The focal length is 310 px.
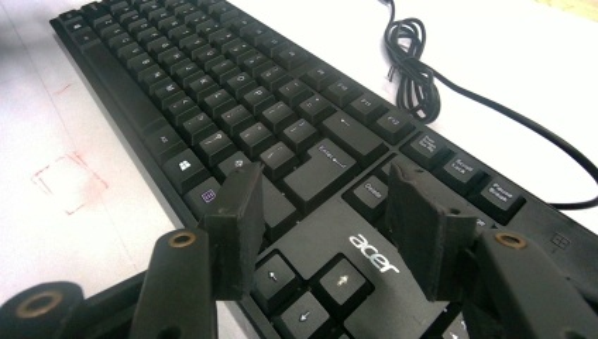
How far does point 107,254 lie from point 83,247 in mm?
14

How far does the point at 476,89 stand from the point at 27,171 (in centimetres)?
29.1

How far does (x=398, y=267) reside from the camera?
122 millimetres

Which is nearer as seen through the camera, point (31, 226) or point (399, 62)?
point (31, 226)

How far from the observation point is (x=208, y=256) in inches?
2.42

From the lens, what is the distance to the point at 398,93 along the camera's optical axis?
208 mm

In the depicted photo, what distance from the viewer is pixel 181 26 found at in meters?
0.23

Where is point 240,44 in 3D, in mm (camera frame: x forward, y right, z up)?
(213, -40, 86)

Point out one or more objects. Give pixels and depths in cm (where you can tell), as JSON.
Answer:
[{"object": "faint red square", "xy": [66, 180], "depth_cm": 17.4}, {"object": "cable", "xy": [416, 76]}]

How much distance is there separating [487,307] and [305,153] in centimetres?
10.6

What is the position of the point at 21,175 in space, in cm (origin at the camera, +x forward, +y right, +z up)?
(17.7, -16.1, -0.4)

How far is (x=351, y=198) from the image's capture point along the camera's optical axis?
14.0cm

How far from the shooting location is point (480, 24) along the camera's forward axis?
0.27m

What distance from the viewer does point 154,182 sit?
170 millimetres

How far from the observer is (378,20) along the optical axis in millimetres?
272

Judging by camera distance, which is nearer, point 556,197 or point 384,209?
point 384,209

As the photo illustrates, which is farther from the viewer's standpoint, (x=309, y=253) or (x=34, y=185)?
(x=34, y=185)

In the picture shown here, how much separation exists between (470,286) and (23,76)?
1.041ft
